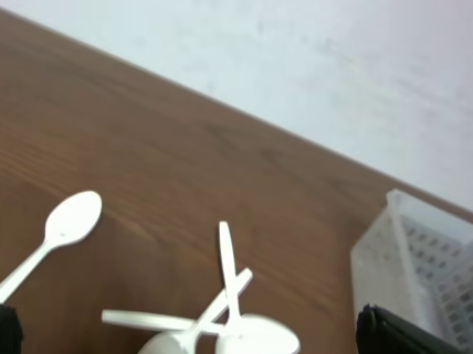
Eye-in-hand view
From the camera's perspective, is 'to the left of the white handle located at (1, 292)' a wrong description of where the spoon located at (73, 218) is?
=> Yes
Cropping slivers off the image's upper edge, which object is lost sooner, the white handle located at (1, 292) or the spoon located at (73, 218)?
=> The spoon
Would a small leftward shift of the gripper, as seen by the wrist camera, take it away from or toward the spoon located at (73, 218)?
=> Toward
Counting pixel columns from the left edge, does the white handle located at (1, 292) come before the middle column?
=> Yes
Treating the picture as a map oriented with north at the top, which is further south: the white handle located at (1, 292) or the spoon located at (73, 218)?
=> The white handle
